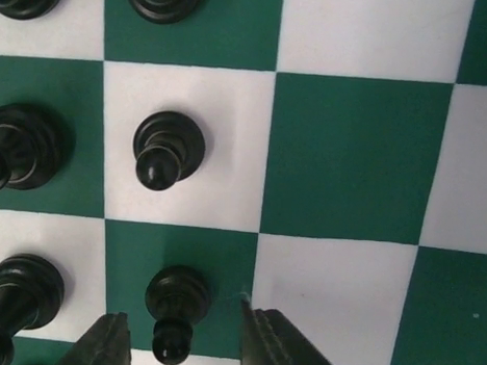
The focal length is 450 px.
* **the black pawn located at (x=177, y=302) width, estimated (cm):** 1.3
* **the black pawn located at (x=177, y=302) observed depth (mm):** 103
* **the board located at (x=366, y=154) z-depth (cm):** 9.8
